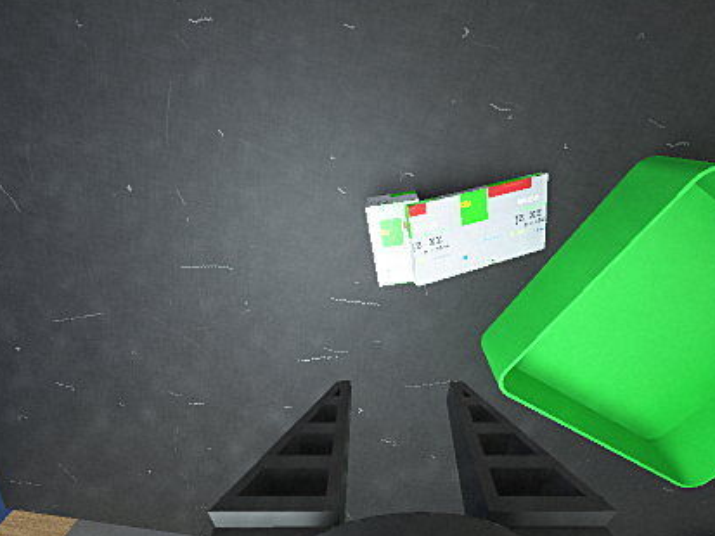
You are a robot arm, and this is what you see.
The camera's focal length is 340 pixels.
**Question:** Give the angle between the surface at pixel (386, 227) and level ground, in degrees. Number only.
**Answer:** 0

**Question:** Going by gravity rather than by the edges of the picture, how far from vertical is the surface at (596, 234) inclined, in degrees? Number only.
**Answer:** 0

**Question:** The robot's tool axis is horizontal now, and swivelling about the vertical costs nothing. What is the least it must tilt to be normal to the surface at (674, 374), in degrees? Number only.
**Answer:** 90

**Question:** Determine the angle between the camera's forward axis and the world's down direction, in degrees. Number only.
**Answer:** 24

